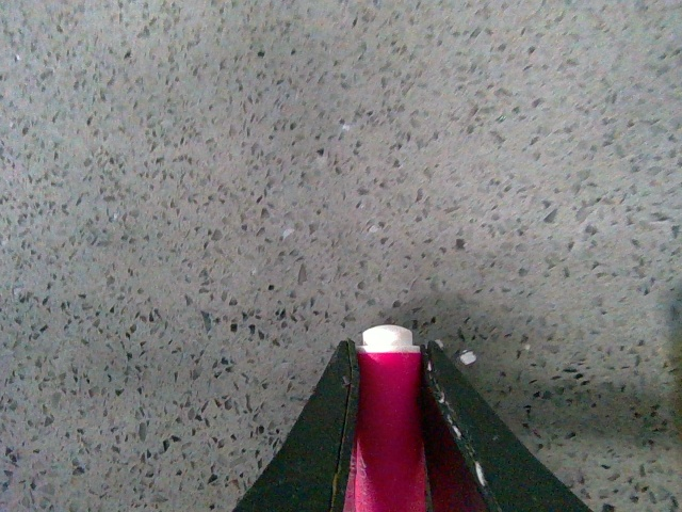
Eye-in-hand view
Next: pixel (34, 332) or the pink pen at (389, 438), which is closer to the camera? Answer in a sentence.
It looks like the pink pen at (389, 438) is nearer.
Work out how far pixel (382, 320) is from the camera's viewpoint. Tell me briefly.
Approximately 11.0 cm.
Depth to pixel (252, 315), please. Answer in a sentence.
It's 11.5 cm away.
